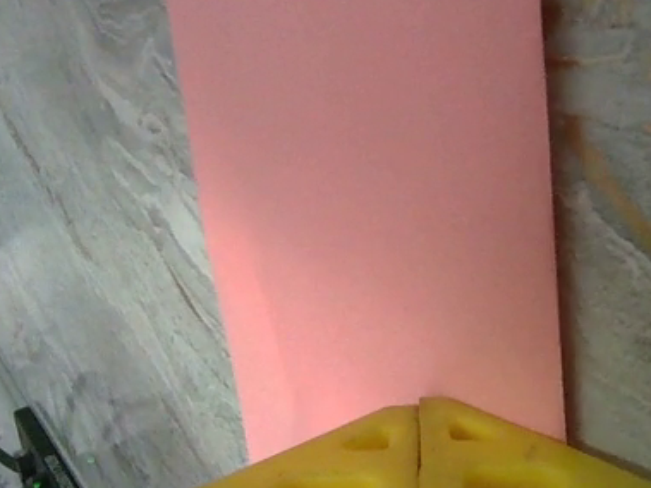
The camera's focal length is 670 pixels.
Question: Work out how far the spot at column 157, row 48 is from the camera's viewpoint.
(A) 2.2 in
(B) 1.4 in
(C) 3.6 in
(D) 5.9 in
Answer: D

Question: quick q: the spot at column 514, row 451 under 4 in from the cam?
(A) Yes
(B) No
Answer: A

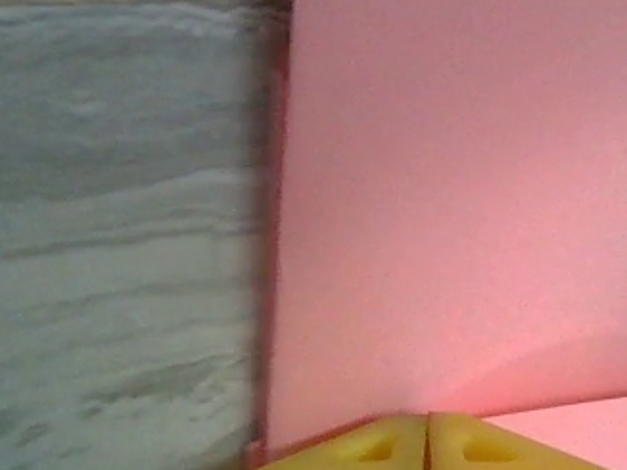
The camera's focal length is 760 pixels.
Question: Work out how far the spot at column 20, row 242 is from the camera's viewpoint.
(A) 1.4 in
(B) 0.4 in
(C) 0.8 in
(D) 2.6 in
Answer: D

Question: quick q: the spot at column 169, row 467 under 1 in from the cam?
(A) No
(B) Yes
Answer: A

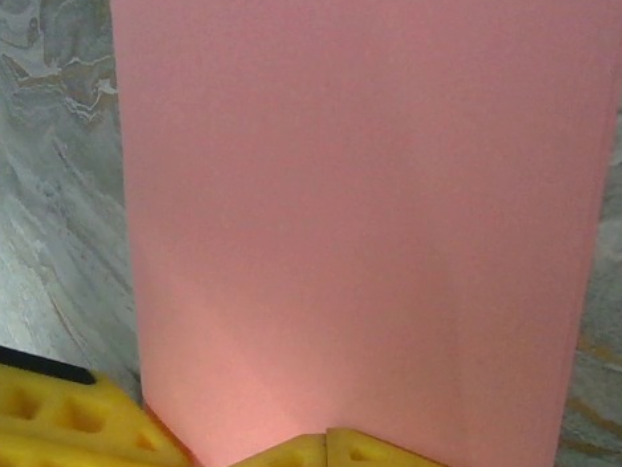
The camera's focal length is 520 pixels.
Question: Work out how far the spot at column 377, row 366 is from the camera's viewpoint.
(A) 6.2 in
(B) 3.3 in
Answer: B

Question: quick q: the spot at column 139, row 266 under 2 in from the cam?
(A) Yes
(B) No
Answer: B

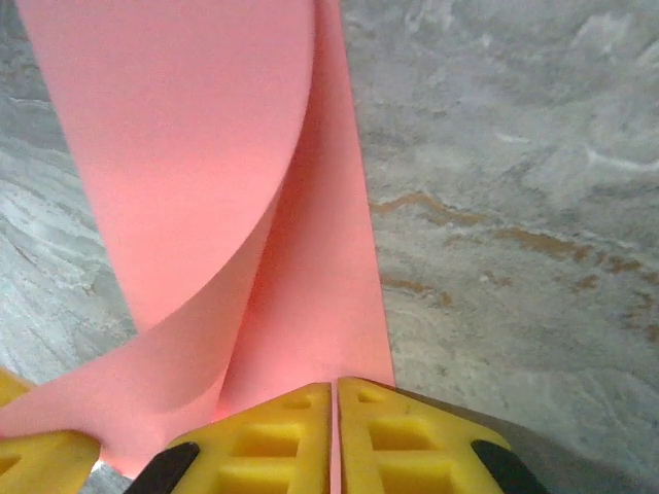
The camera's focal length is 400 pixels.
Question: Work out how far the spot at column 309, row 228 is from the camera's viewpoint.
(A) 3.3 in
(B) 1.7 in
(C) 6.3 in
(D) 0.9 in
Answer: A

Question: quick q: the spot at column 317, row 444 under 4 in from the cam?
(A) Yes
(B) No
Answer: A

